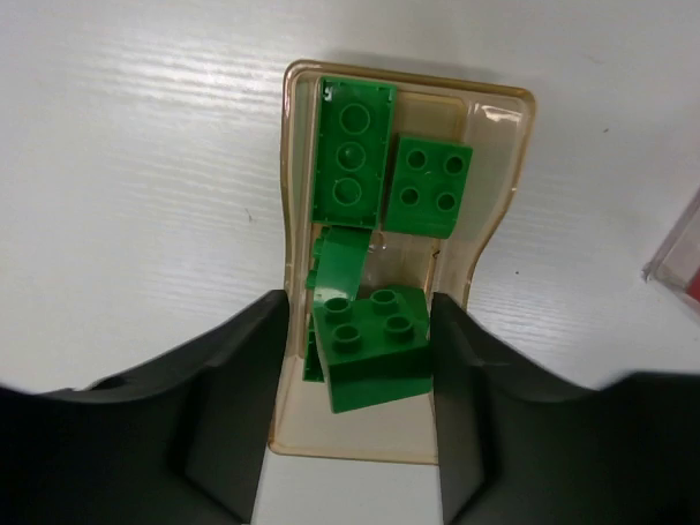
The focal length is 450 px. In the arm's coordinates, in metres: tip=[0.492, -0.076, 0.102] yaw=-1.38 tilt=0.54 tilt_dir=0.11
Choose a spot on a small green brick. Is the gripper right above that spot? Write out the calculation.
Small green brick: at (373, 339)
Where the gripper would land: (350, 252)
Error right in the image ≈ 0.007 m
Error up in the image ≈ -0.007 m
Image right, in the arm's axes = (cos(yaw), sin(yaw)) = (cos(-1.38), sin(-1.38)) = (0.190, -0.982)
Image up, in the arm's axes = (-sin(yaw), cos(yaw)) = (0.982, 0.190)
Move = error right × image right + error up × image up = 0.007 × (0.190, -0.982) + (-0.007) × (0.982, 0.190) = (-0.006, -0.008) m
Goal = tip + move = (0.492, -0.076) + (-0.006, -0.008) = (0.486, -0.084) m
Distance to move = √((-0.006)² + (-0.008)²) = 0.010 m
Lined up (within 0.02 m)? 0.010 < 0.02, so yes
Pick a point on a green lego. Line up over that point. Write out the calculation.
Green lego: at (431, 167)
Where the gripper would land: (350, 252)
Error right in the image ≈ 0.034 m
Error up in the image ≈ 0.035 m
Image right, in the arm's axes = (cos(yaw), sin(yaw)) = (cos(-1.38), sin(-1.38)) = (0.190, -0.982)
Image up, in the arm's axes = (-sin(yaw), cos(yaw)) = (0.982, 0.190)
Move = error right × image right + error up × image up = 0.034 × (0.190, -0.982) + 0.035 × (0.982, 0.190) = (0.041, -0.027) m
Goal = tip + move = (0.492, -0.076) + (0.041, -0.027) = (0.533, -0.103) m
Distance to move = √(0.041² + (-0.027)²) = 0.049 m
Lined up before the move (within 0.02 m)? 0.049 ≥ 0.02, so no
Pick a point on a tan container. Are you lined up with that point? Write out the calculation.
Tan container: at (482, 115)
Where the gripper would land: (350, 252)
Error right in the image ≈ 0.060 m
Error up in the image ≈ 0.056 m
Image right, in the arm's axes = (cos(yaw), sin(yaw)) = (cos(-1.38), sin(-1.38)) = (0.190, -0.982)
Image up, in the arm's axes = (-sin(yaw), cos(yaw)) = (0.982, 0.190)
Move = error right × image right + error up × image up = 0.060 × (0.190, -0.982) + 0.056 × (0.982, 0.190) = (0.066, -0.048) m
Goal = tip + move = (0.492, -0.076) + (0.066, -0.048) = (0.558, -0.124) m
Distance to move = √(0.066² + (-0.048)²) = 0.082 m
Lined up (within 0.02 m)? 0.082 ≥ 0.02, so no
